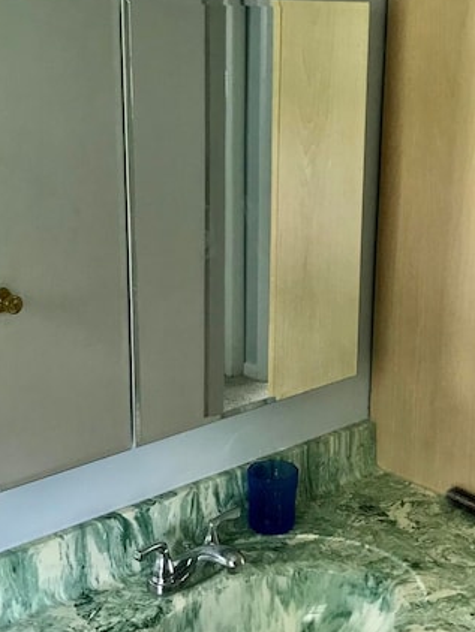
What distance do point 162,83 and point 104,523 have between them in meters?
0.65

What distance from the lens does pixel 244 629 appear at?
164 cm

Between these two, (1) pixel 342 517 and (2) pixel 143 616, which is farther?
(1) pixel 342 517

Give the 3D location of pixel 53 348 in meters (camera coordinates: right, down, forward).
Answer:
(-0.24, 0.04, 1.43)

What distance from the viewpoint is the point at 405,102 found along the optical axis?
180cm

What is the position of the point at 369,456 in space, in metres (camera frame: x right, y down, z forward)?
(0.25, 0.27, 1.99)

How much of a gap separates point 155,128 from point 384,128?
0.54m

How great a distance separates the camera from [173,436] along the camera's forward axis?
1645 mm

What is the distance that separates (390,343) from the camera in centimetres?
193

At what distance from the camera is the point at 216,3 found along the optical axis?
1.51 metres

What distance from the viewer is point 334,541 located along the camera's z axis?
173cm

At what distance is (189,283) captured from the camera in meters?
1.57

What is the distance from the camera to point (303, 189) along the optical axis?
1.68 metres

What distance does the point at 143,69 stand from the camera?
1.44m

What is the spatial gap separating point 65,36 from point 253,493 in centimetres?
78

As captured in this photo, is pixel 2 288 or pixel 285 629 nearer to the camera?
pixel 2 288

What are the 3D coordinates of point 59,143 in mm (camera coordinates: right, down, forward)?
(-225, -220, 1370)

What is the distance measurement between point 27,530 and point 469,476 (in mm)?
771

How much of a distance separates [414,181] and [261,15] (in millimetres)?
433

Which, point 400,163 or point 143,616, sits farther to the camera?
point 400,163

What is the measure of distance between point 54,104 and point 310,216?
1.66ft
